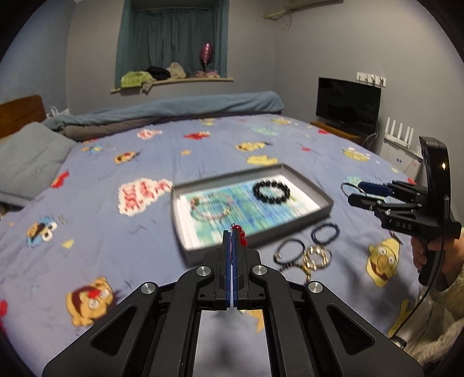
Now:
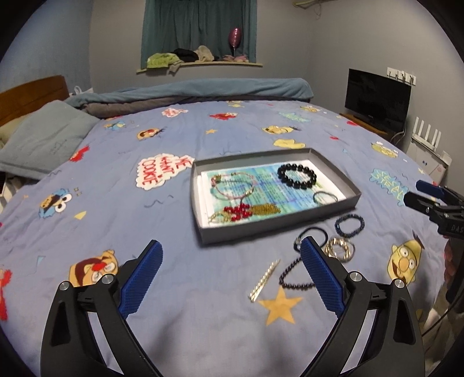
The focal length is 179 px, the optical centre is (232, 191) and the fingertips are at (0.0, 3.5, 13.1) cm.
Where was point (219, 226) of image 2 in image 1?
[202, 247]
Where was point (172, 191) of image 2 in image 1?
[155, 216]
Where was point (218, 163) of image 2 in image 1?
[195, 186]
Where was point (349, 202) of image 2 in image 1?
[322, 211]
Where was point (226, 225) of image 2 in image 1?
[209, 245]
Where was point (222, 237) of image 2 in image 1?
[206, 256]
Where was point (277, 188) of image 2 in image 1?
[253, 205]
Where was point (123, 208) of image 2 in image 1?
[109, 235]
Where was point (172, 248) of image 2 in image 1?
[161, 271]
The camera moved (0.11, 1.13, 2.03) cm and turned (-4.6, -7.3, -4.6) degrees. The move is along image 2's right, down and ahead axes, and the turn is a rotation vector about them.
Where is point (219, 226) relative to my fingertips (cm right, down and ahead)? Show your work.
Match in image 1: (202, 247)
Lens distortion: small
Corrected for the turn = (202, 247) rotated by (4.6, 7.3, 4.6) degrees = (222, 229)
Shift in x = 222 - 219 = 3 px, too small to triangulate
Depth ≈ 22.5 cm
Right of the camera = (x - centre x) × depth / focal length = (219 - 232) × 22.5 / 179 = -1.6 cm
Down from the camera = (y - centre y) × depth / focal length = (226 - 191) × 22.5 / 179 = 4.4 cm
Offset = (right, down, depth) - fingertips = (-1.6, 4.4, 22.5) - (0.0, 3.5, 13.1) = (-1.6, 0.9, 9.4) cm
If I closed now, would that point be between the fingertips? no
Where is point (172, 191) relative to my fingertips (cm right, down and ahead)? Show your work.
Match in image 1: (155, 216)
Lens distortion: small
Corrected for the turn = (155, 216) rotated by (4.6, 7.3, 4.6) degrees = (180, 196)
Shift in x = 180 - 172 = 8 px, too small to triangulate
Depth ≈ 33.4 cm
Right of the camera ≈ -11.5 cm
Down from the camera ≈ 0.0 cm
Offset = (right, down, depth) - fingertips = (-11.5, 0.0, 33.4) - (0.0, 3.5, 13.1) = (-11.5, -3.5, 20.3) cm
If I closed now, would that point be between the fingertips? no
